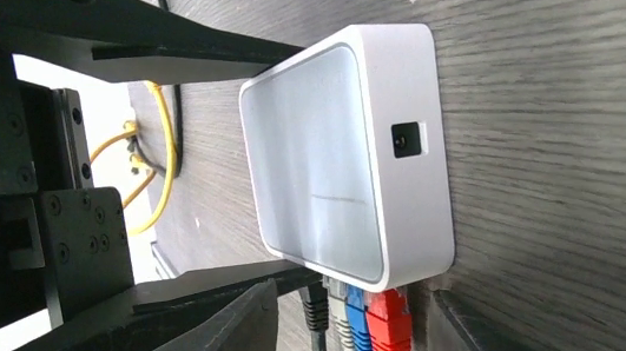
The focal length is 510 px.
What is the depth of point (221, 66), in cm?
17.1
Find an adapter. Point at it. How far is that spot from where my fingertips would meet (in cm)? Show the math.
Where the fingertips would meet: pixel (347, 296), depth ~ 14.9 cm
Adapter: pixel (342, 107), depth ~ 13.5 cm
Ahead = object depth - fingertip depth = 13.5 - 14.9 = -1.4 cm
Right of the fingertips ~ -0.1 cm
Down from the fingertips ~ -5.2 cm
Straight-line distance = sqrt(ahead**2 + right**2 + down**2) = sqrt((-1.4)**2 + (-0.1)**2 + (-5.2)**2) = 5.4 cm
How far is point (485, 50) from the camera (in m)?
0.119
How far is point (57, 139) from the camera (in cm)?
17.7
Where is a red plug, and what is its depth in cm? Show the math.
Location: (387, 313)
Opposite edges: (371, 340), (411, 333)
Size in the image = sqrt((411 - 371)**2 + (340 - 333)**2) = 41 px
Actual size ~ 1.3 cm
Depth = focal length * actual size / size in the image = 510 * 1.3 / 41 = 16.2 cm
